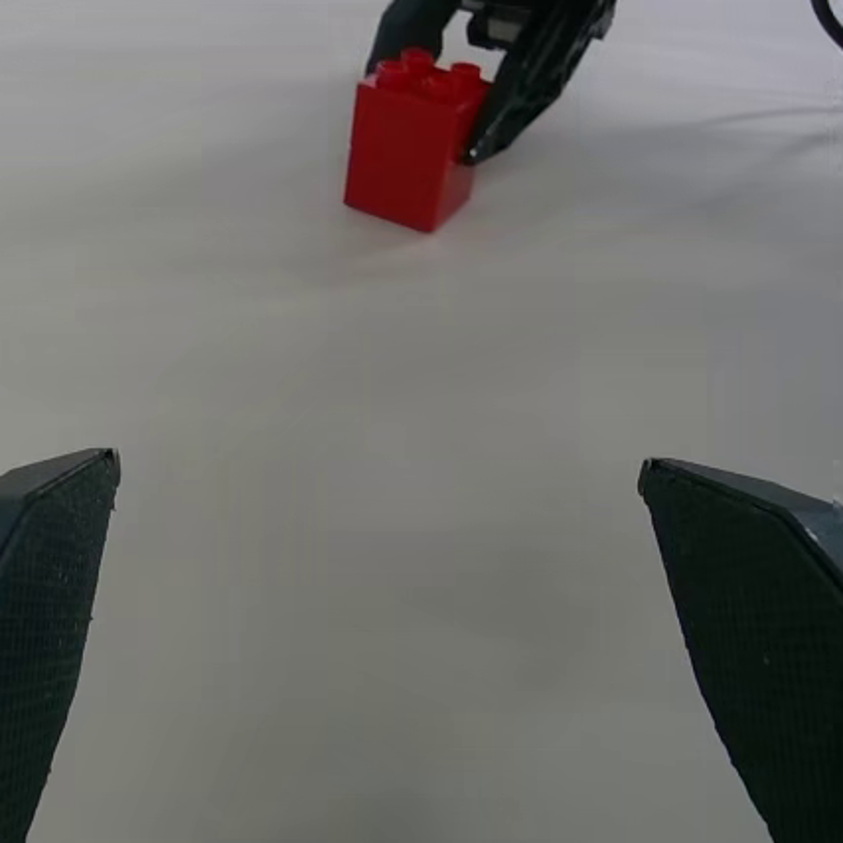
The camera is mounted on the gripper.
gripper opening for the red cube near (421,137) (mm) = 37
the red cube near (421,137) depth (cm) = 24.1
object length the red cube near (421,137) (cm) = 5.3
